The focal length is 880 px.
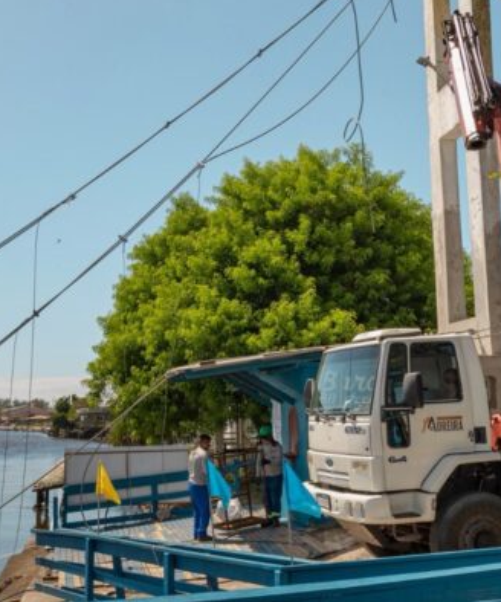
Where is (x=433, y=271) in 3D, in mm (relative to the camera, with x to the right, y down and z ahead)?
(6364, -1048, 30982)

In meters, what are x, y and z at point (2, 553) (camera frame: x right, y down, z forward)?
(-8.51, 8.67, 29.81)

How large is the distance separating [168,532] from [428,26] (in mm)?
14060

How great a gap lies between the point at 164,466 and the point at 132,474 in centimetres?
92

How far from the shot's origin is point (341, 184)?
102 feet

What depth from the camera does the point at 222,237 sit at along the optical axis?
29.9m

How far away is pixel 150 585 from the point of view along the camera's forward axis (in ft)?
29.8

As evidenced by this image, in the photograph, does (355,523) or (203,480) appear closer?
(355,523)

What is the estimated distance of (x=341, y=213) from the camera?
1203 inches

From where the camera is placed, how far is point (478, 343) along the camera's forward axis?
61.4ft

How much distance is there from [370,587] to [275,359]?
12.5 m

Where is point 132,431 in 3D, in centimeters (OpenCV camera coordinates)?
(-450, 496, 3322)

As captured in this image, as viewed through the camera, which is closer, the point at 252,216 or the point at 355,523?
the point at 355,523

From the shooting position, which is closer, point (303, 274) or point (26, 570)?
point (26, 570)

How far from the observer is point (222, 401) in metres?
29.9

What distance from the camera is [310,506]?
966cm

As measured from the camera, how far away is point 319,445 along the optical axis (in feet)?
41.1

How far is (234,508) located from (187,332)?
9.46 metres

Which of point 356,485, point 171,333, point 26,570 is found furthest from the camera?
point 171,333

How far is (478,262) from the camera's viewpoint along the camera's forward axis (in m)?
18.6

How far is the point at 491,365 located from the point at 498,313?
1.13 metres

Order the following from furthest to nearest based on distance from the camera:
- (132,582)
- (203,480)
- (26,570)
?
(26,570), (203,480), (132,582)

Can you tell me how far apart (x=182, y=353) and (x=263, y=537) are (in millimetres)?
12963
